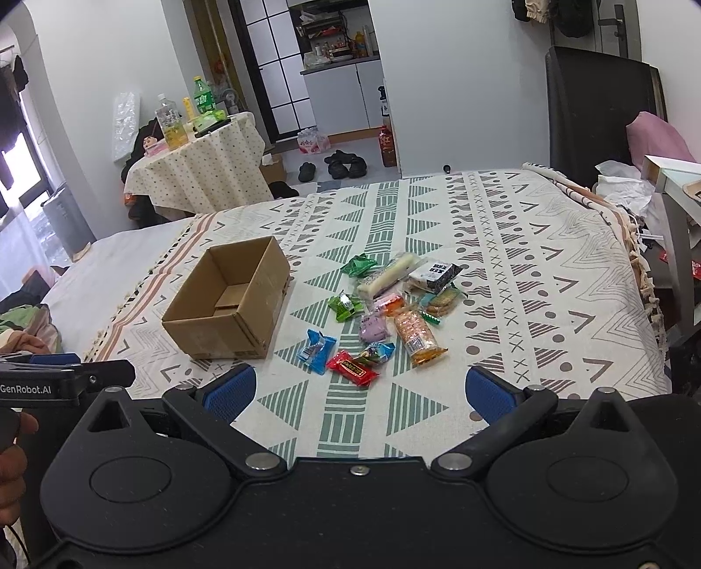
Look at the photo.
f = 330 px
The surface at 544,78 closer than 200 cm to the lens? Yes
Does the surface at 608,187 lie farther from the camera than the surface at 544,530? Yes
closer one? the surface at 451,135 / the surface at 204,368 The surface at 204,368
Work out which of the surface at 305,132 and the surface at 427,494 is closer to the camera. The surface at 427,494
Give me the direct distance from the surface at 608,187 to the surface at 544,78. Around 115.2 cm
what's the real distance the surface at 204,368 to the surface at 451,135 Around 165.5 cm
Let me check the distance from the surface at 305,132 to the surface at 427,494. Around 307.7 cm
